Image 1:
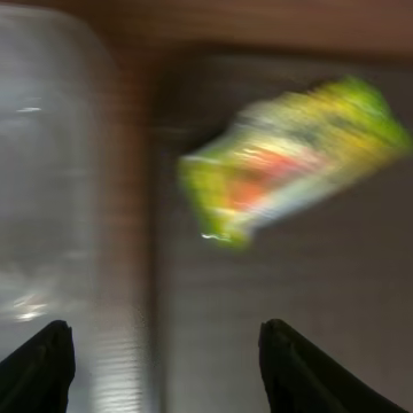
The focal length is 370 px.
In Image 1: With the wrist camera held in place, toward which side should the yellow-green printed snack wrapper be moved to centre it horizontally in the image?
left
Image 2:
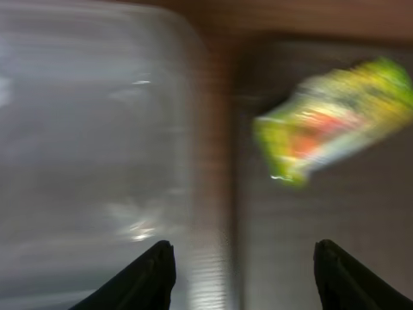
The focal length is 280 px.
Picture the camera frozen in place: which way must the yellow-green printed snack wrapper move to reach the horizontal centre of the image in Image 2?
left
